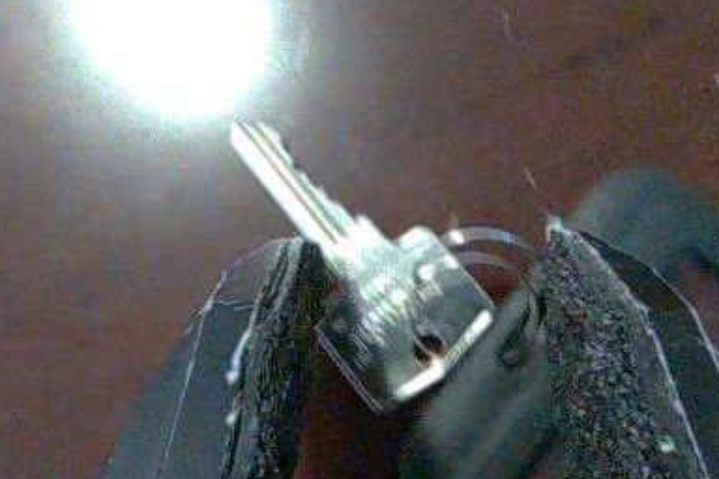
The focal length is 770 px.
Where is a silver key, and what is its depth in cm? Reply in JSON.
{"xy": [366, 283], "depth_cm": 11.6}
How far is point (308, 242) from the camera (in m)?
0.134
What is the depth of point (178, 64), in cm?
13.8
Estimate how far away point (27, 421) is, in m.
0.126
